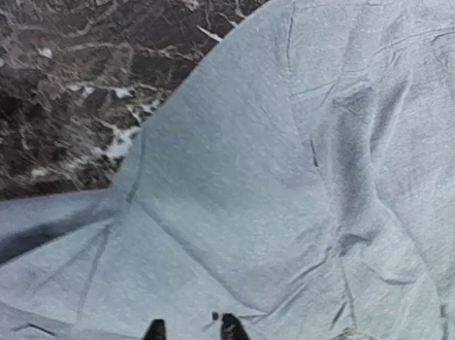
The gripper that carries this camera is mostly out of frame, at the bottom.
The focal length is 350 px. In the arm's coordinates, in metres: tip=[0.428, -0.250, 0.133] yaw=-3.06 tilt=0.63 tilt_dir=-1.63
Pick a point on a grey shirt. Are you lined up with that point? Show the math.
Grey shirt: at (330, 155)
Spot straight below the gripper: (177, 279)
Error right in the picture ≈ 0.097 m
Error up in the picture ≈ 0.068 m
Picture right, in the arm's axes = (cos(yaw), sin(yaw)) = (cos(-3.06), sin(-3.06)) = (-0.997, -0.082)
Picture up, in the arm's axes = (-sin(yaw), cos(yaw)) = (0.082, -0.997)
Move = error right * picture right + error up * picture up = 0.097 * (-0.997, -0.082) + 0.068 * (0.082, -0.997) = (-0.091, -0.076) m
Target = tip + move = (0.428, -0.250) + (-0.091, -0.076) = (0.337, -0.326) m
Length of the move = sqrt((-0.091)^2 + (-0.076)^2) = 0.119 m
Lined up (within 0.02 m)? 0.119 >= 0.02, so no
